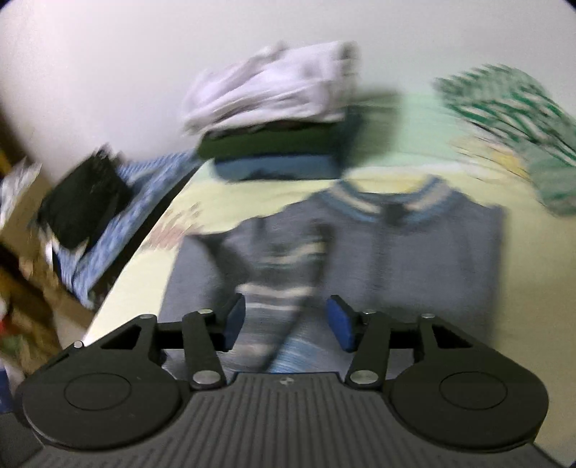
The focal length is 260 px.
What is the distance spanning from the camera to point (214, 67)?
0.50 meters

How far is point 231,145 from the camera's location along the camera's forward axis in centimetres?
33.4

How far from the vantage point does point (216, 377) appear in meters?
0.06

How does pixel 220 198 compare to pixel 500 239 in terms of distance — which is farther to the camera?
pixel 220 198

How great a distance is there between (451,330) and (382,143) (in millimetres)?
336

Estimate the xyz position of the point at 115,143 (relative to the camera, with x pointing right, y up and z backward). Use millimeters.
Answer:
(-632, 333, -796)

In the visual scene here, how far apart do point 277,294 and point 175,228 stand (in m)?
0.23

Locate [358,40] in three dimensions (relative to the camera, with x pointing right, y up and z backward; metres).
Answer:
(0.126, 0.347, -0.376)

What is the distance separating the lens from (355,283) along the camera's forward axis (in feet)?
0.71

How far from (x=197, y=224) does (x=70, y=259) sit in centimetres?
42.5

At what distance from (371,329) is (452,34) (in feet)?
1.63

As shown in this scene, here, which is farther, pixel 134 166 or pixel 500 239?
pixel 134 166

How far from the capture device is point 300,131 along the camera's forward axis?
0.28 m

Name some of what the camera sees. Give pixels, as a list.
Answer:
- green striped cloth (511, 118)

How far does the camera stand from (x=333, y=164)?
0.31 m

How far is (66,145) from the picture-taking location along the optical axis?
903mm

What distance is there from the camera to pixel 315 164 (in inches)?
12.63

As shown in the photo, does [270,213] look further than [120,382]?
Yes
